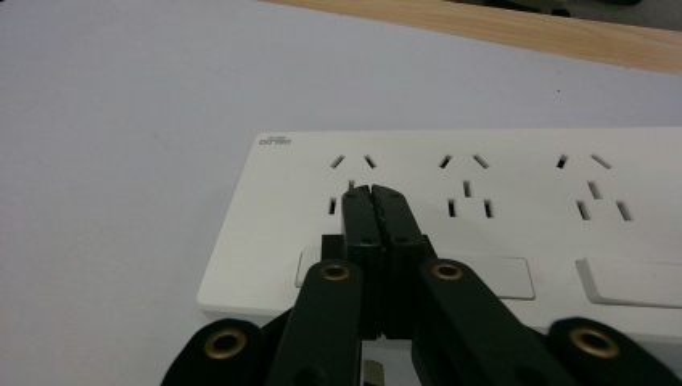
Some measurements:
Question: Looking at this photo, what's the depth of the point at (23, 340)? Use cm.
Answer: 13.9cm

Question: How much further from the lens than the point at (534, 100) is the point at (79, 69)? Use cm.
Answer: 8.2cm

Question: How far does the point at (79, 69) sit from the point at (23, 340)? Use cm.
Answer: 22.4cm

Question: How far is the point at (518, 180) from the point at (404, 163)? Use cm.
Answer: 4.3cm

